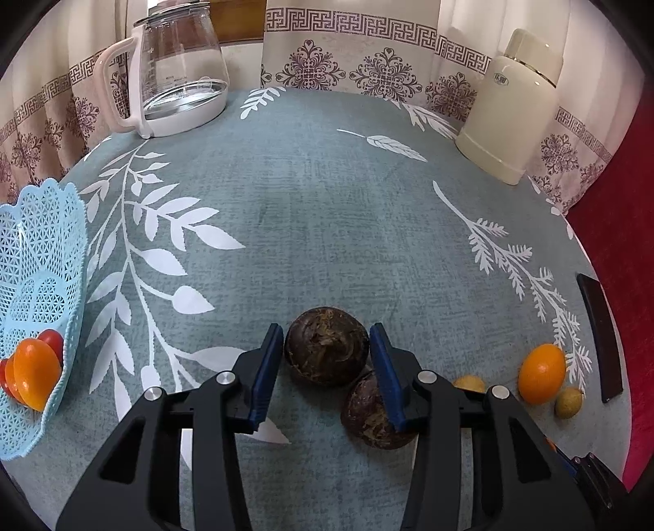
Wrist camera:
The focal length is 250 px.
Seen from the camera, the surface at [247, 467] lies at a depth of 3 in.
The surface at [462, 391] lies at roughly 3 in from the camera.
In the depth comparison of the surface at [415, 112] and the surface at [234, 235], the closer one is the surface at [234, 235].
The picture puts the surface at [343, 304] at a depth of 6 in.
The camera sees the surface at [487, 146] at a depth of 11 in.
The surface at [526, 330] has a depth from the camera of 6 in.
